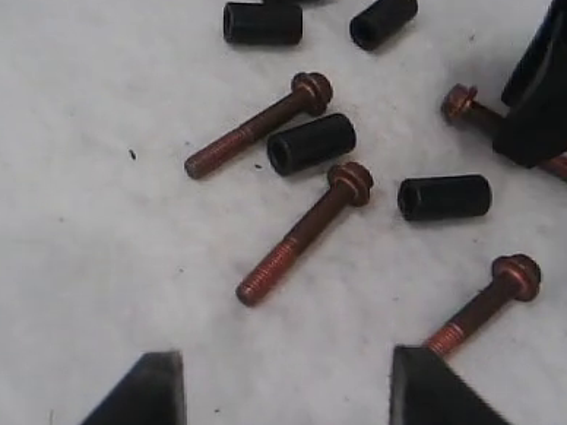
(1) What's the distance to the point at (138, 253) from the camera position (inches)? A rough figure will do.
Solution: The camera is 10 inches from the point at (138, 253).
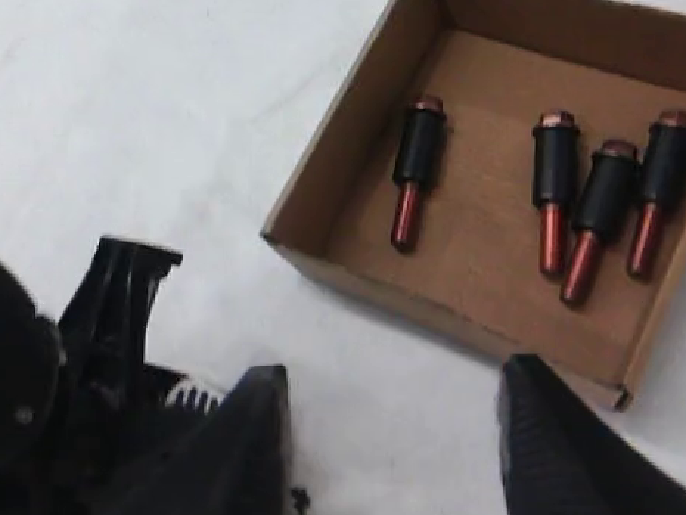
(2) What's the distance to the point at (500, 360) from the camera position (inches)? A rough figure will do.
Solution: The camera is 12 inches from the point at (500, 360).
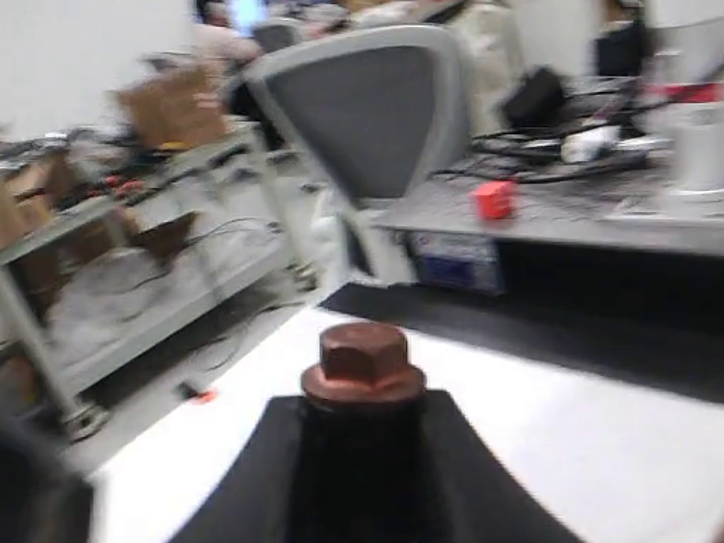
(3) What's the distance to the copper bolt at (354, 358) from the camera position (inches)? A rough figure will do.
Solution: The camera is 4 inches from the copper bolt at (354, 358).
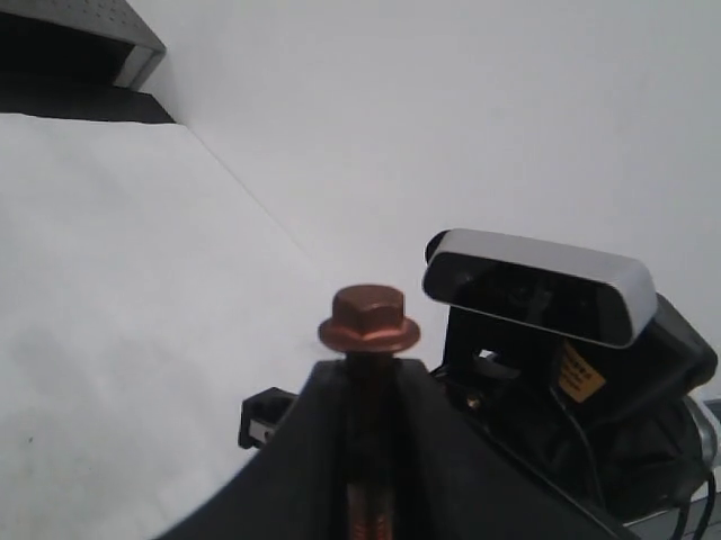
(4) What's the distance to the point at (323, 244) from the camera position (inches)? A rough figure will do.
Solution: The camera is 30 inches from the point at (323, 244).
